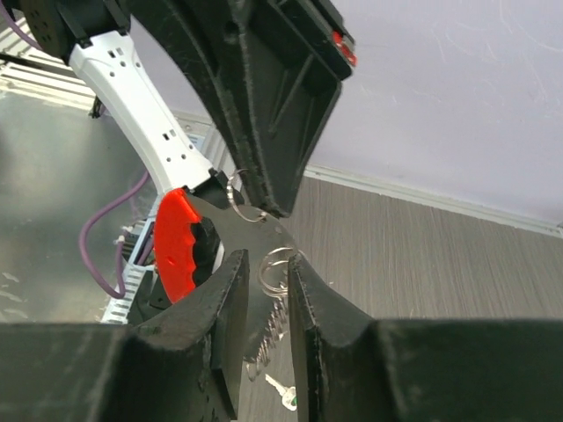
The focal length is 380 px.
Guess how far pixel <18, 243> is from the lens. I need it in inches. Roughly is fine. Roughly 20 inches
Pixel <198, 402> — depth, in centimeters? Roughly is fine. Roughly 6 centimeters
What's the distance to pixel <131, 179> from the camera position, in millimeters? Roughly 622 millimeters
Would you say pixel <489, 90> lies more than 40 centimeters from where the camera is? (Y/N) Y
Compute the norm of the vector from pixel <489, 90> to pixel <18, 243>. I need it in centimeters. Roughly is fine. Roughly 76 centimeters
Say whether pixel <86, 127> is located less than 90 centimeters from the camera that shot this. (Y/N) Y
